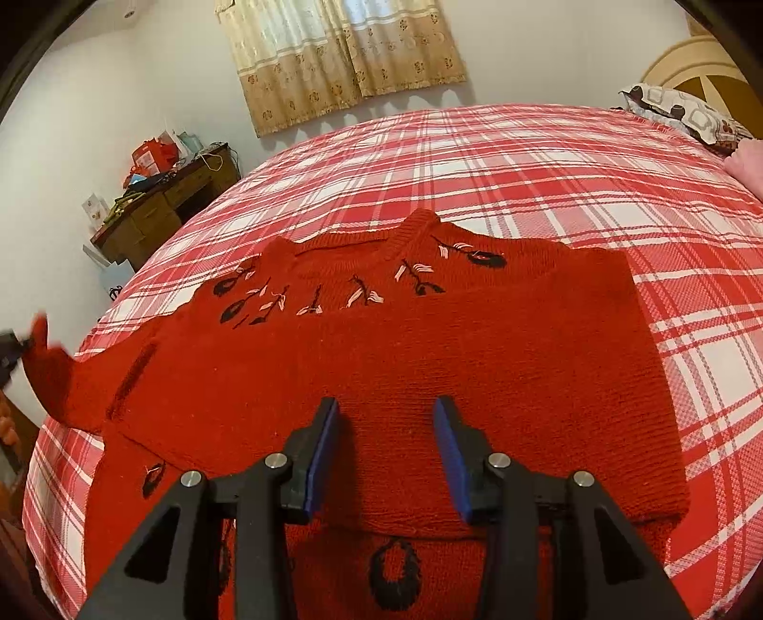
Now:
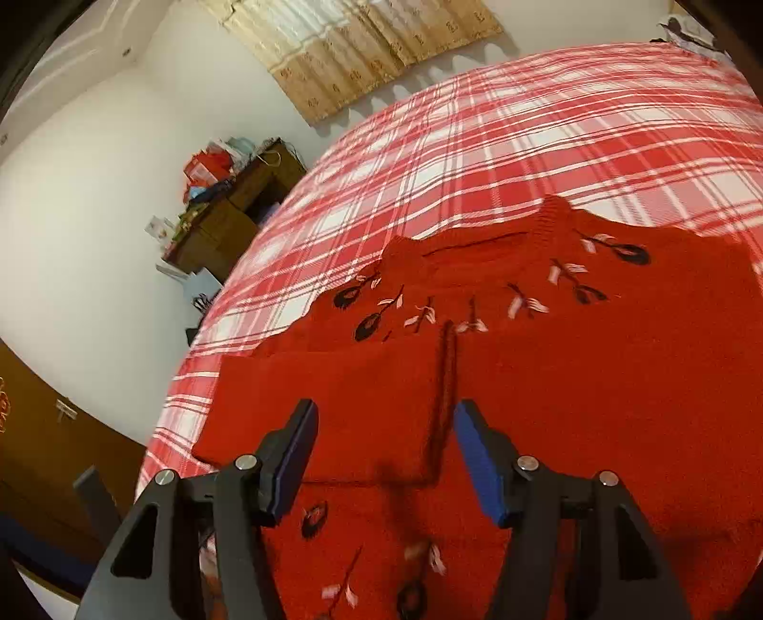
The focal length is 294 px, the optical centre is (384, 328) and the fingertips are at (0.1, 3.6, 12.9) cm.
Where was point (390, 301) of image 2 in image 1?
[257, 290]
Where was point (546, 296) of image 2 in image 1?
[385, 289]
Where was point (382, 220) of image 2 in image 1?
[278, 225]
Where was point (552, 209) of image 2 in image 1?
[416, 219]
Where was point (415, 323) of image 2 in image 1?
[268, 307]
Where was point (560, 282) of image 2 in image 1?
[402, 278]
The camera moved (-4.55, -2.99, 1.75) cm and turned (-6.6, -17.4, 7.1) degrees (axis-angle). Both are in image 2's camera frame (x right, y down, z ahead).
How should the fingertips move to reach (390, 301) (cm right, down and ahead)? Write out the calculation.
Match in image 1: (257, 290)
Lens distortion: too large to triangulate
Depth ≈ 23.4 cm
Right of the camera = (x − centre x) × depth / focal length = (390 − 384) × 23.4 / 294 = 0.5 cm
Down from the camera = (y − centre y) × depth / focal length = (301 − 328) × 23.4 / 294 = -2.1 cm
Offset = (right, down, depth) − fingertips = (0.5, -2.1, 23.4) − (0.1, 3.6, 12.9) = (0.4, -5.7, 10.5) cm
Between the fingers? no
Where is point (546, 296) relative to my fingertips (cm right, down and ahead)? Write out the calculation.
Match in image 1: (385, 289)
Lens distortion: too large to triangulate
Depth ≈ 15.6 cm
Right of the camera ≈ 9.7 cm
Down from the camera ≈ -1.9 cm
Offset = (right, down, depth) − fingertips = (9.7, -1.9, 15.6) − (0.1, 3.6, 12.9) = (9.6, -5.5, 2.7) cm
Between the fingers? no
